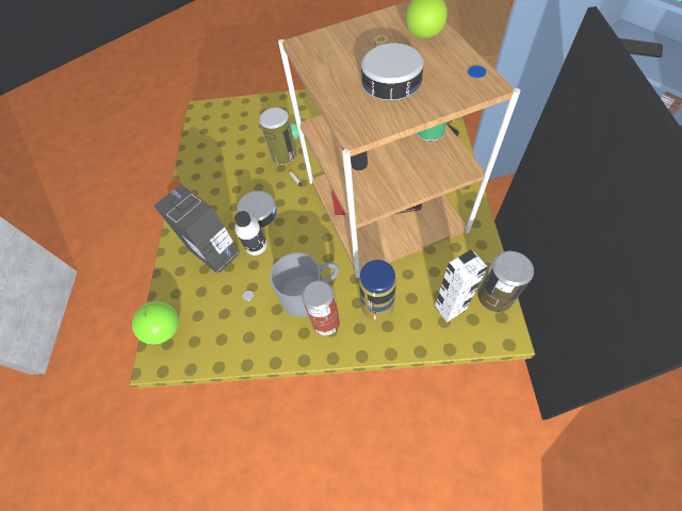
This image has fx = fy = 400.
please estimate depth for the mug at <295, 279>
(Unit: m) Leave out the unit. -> 0.813
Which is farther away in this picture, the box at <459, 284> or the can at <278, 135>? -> can
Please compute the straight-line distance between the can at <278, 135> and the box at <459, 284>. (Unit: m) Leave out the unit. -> 0.535
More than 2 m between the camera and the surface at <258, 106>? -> No.
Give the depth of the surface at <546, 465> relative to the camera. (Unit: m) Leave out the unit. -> 1.376
